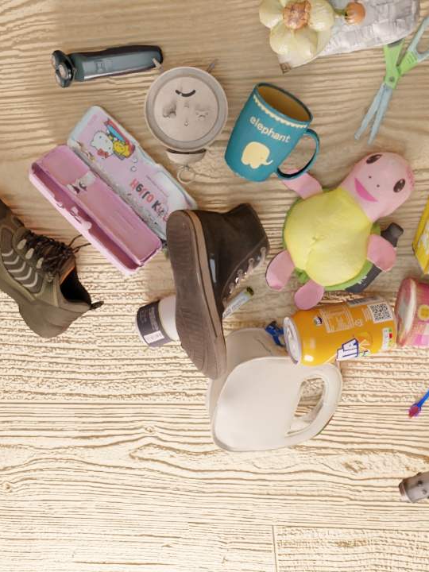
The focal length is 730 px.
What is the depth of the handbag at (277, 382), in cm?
109.1
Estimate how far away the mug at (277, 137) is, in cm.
92.0
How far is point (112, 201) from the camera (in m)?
0.952
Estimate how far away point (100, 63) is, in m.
0.906
